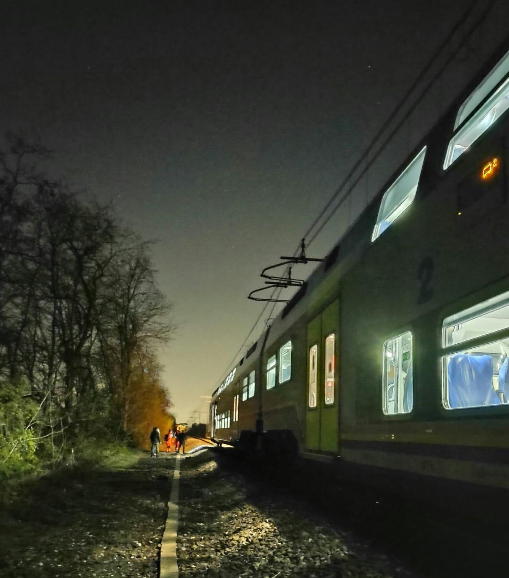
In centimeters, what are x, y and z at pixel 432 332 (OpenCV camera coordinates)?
(156, 38, 518)

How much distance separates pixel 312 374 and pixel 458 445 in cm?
514

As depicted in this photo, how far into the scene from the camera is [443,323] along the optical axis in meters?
5.02

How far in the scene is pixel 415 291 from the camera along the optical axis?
562cm

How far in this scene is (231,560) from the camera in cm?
556

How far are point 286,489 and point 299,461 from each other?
2.67 ft

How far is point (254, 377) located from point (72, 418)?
4986 millimetres

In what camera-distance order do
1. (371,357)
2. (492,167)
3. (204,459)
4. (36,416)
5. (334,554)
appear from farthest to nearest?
(204,459) → (36,416) → (371,357) → (334,554) → (492,167)

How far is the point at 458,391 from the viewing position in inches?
186

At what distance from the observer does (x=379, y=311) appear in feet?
21.6

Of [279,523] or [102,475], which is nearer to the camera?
[279,523]

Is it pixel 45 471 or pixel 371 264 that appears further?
pixel 45 471

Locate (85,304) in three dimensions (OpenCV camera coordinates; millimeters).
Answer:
(-5030, 447, 17672)

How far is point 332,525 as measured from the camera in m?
7.03

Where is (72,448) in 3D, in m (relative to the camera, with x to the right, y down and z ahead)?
(-4.37, 3.82, 14.27)

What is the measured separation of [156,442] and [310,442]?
1790cm

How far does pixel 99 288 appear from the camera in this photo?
18484 mm

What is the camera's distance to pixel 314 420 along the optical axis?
935 centimetres

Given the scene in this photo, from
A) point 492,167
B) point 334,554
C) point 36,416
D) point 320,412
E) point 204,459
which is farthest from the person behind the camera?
point 204,459

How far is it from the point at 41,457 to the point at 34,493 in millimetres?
3311

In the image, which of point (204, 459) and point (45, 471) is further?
point (204, 459)

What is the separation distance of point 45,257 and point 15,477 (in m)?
6.01

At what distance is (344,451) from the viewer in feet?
24.6
